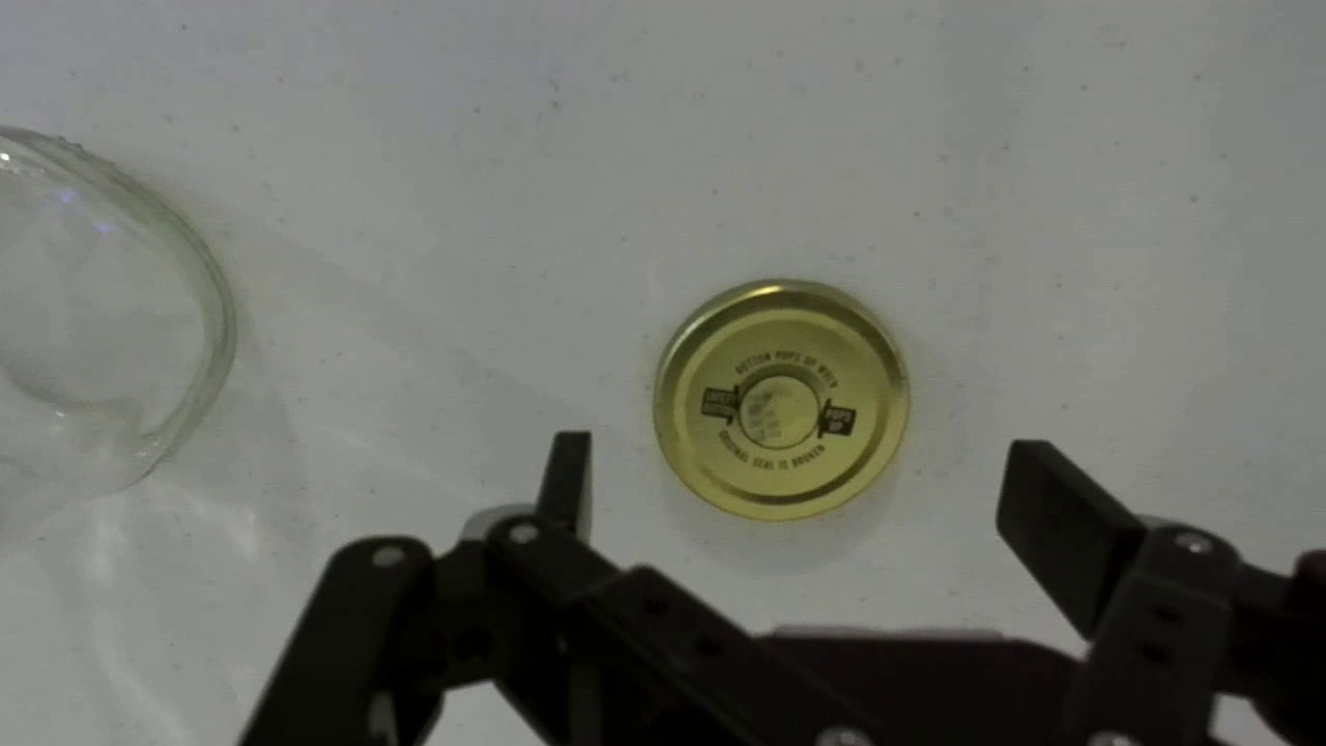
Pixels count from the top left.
Question: What gripper opening do I need for the round cap? Report lengths in cm.
Answer: 6.5 centimeters

